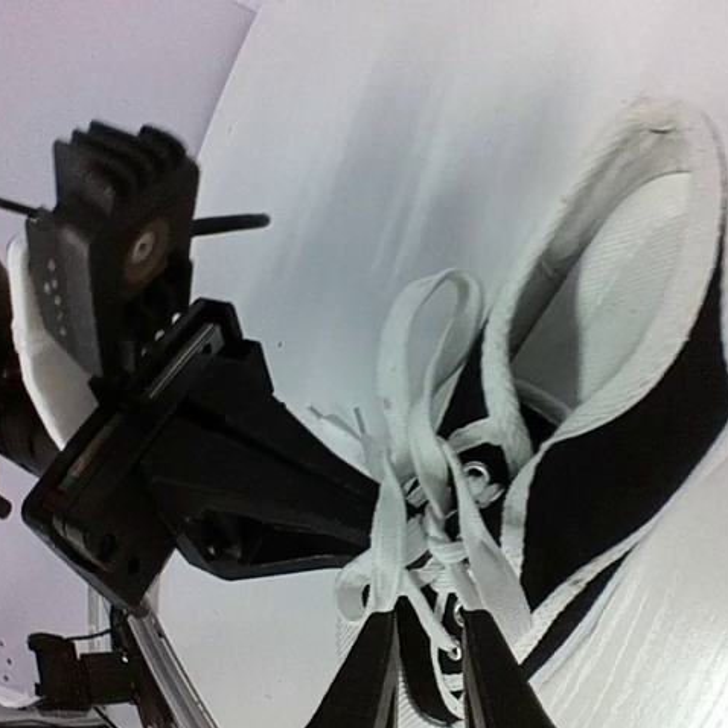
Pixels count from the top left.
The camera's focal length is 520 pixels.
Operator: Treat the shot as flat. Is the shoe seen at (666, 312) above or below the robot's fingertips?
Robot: The shoe seen at (666, 312) appears above the robot's fingertips in the shot.
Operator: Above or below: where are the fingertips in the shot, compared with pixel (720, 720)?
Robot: In the shot, the fingertips are above pixel (720, 720).
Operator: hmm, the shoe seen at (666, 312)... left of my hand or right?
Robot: Easy: right.
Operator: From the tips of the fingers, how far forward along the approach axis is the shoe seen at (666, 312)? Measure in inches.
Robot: About 0.9 in along the axis.
